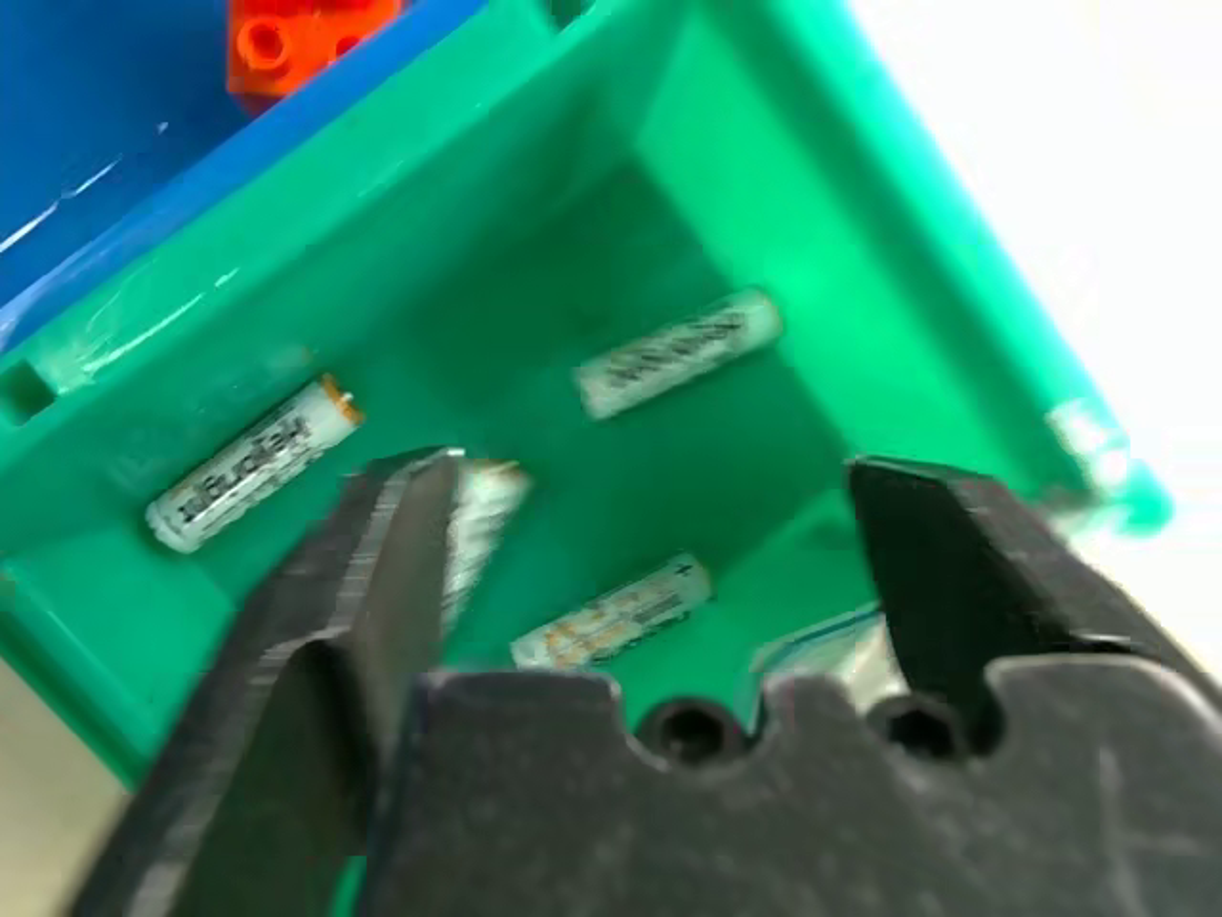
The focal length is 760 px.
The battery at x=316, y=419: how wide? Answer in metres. 0.014 metres
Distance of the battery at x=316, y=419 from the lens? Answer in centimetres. 17.1 centimetres
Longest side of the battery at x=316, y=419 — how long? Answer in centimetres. 5.3 centimetres
